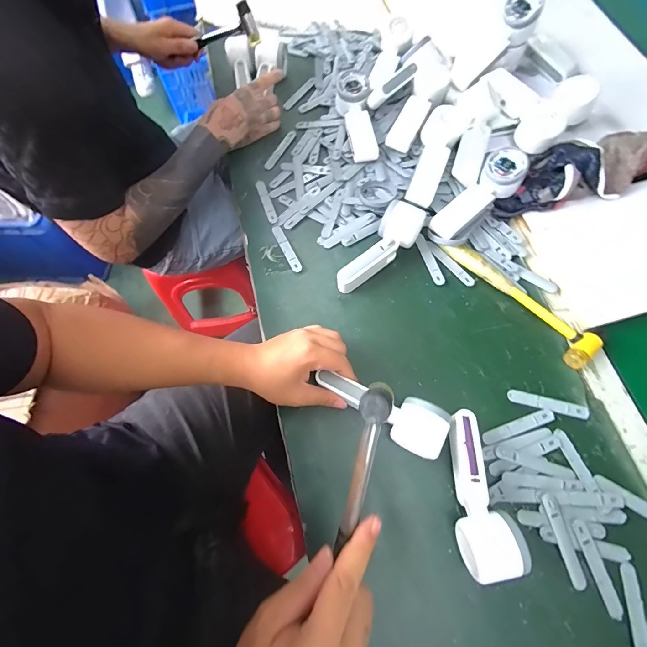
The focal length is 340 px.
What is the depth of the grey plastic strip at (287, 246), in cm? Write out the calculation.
Endpoints: (274, 225), (299, 273)
Actual span ≈ 8.6 cm
Span in the image = sqrt((299 - 274)^2 + (273 - 225)^2) = 54 px
Distance from the camera = focal length * actual span / span in the image = 340 * 8.6 / 54 = 54.1 cm
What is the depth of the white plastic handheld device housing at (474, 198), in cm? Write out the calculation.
Endpoints: (521, 151), (439, 243)
Actual span ≈ 18.7 cm
Span in the image = sqrt((521 - 439)^2 + (243 - 151)^2) = 123 px
Distance from the camera = focal length * actual span / span in the image = 340 * 18.7 / 123 = 51.7 cm
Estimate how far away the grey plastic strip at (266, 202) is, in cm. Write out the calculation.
Endpoints: (258, 180), (275, 223)
Actual span ≈ 7.8 cm
Span in the image = sqrt((275 - 258)^2 + (223 - 180)^2) = 46 px
Distance from the camera = focal length * actual span / span in the image = 340 * 7.8 / 46 = 57.7 cm
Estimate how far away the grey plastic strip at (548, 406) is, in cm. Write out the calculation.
Endpoints: (506, 394), (589, 415)
Actual span ≈ 11.0 cm
Span in the image = sqrt((589 - 506)^2 + (415 - 394)^2) = 86 px
Distance from the camera = focal length * actual span / span in the image = 340 * 11.0 / 86 = 43.5 cm
